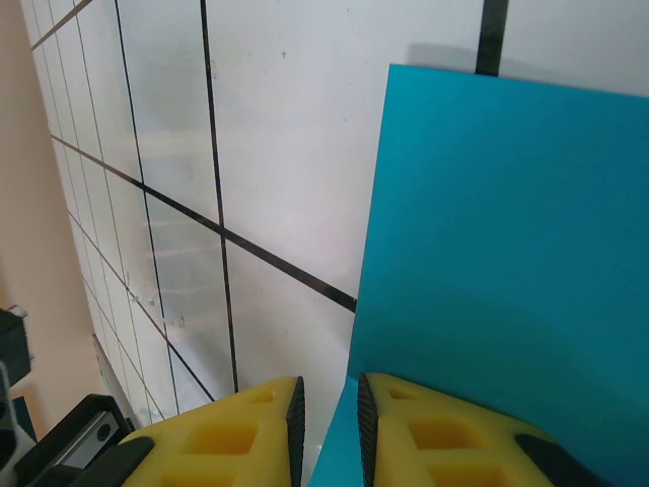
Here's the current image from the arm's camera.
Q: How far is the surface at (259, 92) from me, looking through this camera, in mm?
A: That's 110 millimeters.
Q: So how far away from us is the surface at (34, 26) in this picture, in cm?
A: About 42.1 centimeters from the camera.
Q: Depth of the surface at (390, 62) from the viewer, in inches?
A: 2.9 inches.
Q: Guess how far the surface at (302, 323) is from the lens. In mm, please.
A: It's about 120 millimeters away.
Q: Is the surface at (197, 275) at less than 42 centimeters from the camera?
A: Yep.
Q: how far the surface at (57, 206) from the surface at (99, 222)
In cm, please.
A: approx 27.7 centimeters
